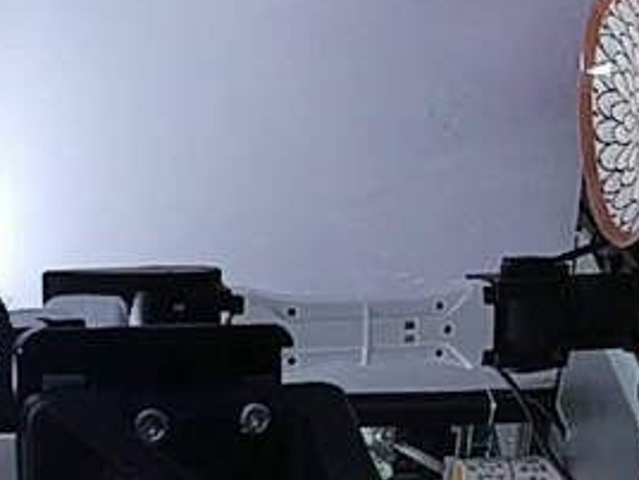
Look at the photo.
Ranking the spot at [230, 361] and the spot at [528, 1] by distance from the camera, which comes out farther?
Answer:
spot at [528, 1]
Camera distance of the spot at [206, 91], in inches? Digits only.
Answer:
31.1
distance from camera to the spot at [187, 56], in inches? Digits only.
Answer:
30.4
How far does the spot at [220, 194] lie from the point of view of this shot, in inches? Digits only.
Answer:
33.1
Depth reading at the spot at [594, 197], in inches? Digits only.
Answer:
26.8
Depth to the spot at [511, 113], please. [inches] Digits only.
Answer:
31.3
